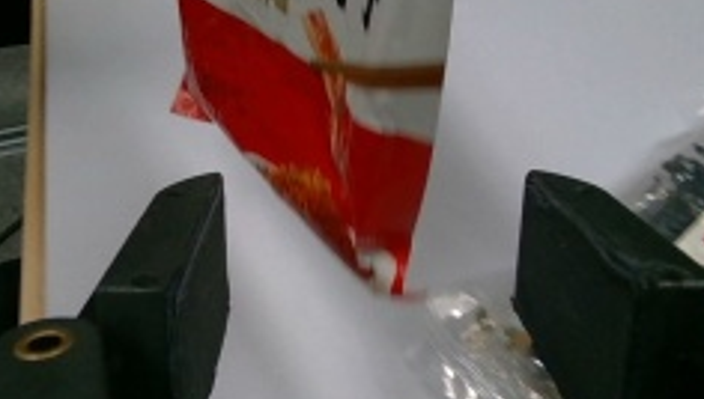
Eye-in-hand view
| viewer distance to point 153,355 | 6.9 cm |
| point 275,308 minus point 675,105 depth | -7.9 cm |
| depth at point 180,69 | 37.0 cm |
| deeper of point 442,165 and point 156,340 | point 442,165 |
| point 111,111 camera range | 34.6 cm |
